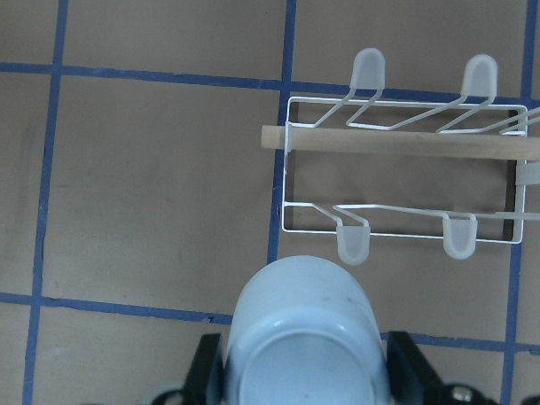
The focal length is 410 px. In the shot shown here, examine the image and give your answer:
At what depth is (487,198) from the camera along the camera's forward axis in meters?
0.397

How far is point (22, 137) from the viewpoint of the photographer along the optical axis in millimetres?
425

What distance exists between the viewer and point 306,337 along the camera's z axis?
0.133 metres

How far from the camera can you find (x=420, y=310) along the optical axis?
400 mm

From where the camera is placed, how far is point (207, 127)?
16.29 inches

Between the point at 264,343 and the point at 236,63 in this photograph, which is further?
the point at 236,63

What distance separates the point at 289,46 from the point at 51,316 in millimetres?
364

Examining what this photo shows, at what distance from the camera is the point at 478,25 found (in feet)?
1.310

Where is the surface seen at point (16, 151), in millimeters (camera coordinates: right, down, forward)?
(-261, -53, 425)

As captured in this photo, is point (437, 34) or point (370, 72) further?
point (437, 34)

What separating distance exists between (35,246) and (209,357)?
0.367m

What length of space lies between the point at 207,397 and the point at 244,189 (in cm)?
30.5

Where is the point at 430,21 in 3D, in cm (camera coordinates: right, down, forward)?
(15.7, -17.7, 40.2)

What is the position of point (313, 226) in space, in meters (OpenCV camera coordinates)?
(0.043, 0.024, 0.405)

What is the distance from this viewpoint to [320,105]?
405mm

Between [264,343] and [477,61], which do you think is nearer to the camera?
[264,343]

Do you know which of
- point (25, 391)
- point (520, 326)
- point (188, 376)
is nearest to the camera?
point (188, 376)

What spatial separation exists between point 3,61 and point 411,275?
1.537 feet

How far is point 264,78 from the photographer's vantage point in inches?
16.18

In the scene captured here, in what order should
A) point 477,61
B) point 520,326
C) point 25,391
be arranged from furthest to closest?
point 25,391 → point 520,326 → point 477,61

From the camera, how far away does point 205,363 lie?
0.418 feet

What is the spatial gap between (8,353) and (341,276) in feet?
1.350

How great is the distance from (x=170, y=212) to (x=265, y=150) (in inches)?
4.48
